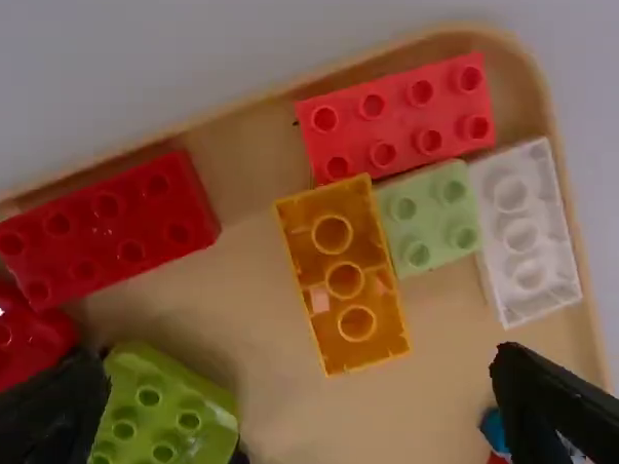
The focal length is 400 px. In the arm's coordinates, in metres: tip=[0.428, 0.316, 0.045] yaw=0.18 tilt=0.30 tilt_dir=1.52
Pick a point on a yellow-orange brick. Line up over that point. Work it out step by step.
Yellow-orange brick: pixel (344, 280)
Going straight down, the gripper lands at: (289, 284)
Error right in the image: about 0.018 m
Error up in the image: about 0.008 m
Image right, in the arm's axes = (cos(yaw), sin(yaw)) = (cos(0.18), sin(0.18)) = (0.984, 0.179)
Image up, in the arm's axes = (-sin(yaw), cos(yaw)) = (-0.179, 0.984)
Move = error right * image right + error up * image up = 0.018 * (0.984, 0.179) + 0.008 * (-0.179, 0.984) = (0.016, 0.011) m
New position = tip + move = (0.428, 0.316) + (0.016, 0.011) = (0.444, 0.327) m
Length of the move = sqrt(0.016^2 + 0.011^2) = 0.019 m
Lined up before the move (within 0.02 m)? 0.019 < 0.02, so yes
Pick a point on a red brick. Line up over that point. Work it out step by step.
Red brick: pixel (403, 115)
Going straight down, the gripper lands at: (289, 284)
Error right in the image: about 0.039 m
Error up in the image: about 0.063 m
Image right, in the arm's axes = (cos(yaw), sin(yaw)) = (cos(0.18), sin(0.18)) = (0.984, 0.179)
Image up, in the arm's axes = (-sin(yaw), cos(yaw)) = (-0.179, 0.984)
Move = error right * image right + error up * image up = 0.039 * (0.984, 0.179) + 0.063 * (-0.179, 0.984) = (0.027, 0.069) m
New position = tip + move = (0.428, 0.316) + (0.027, 0.069) = (0.455, 0.385) m
Length of the move = sqrt(0.027^2 + 0.069^2) = 0.074 m
Lined up before the move (within 0.02 m)? 0.074 >= 0.02, so no
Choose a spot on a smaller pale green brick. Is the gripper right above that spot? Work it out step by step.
Smaller pale green brick: pixel (429, 219)
Going straight down, the gripper lands at: (289, 284)
Error right in the image: about 0.047 m
Error up in the image: about 0.028 m
Image right, in the arm's axes = (cos(yaw), sin(yaw)) = (cos(0.18), sin(0.18)) = (0.984, 0.179)
Image up, in the arm's axes = (-sin(yaw), cos(yaw)) = (-0.179, 0.984)
Move = error right * image right + error up * image up = 0.047 * (0.984, 0.179) + 0.028 * (-0.179, 0.984) = (0.041, 0.036) m
New position = tip + move = (0.428, 0.316) + (0.041, 0.036) = (0.469, 0.352) m
Length of the move = sqrt(0.041^2 + 0.036^2) = 0.055 m
Lined up (within 0.02 m)? 0.055 >= 0.02, so no
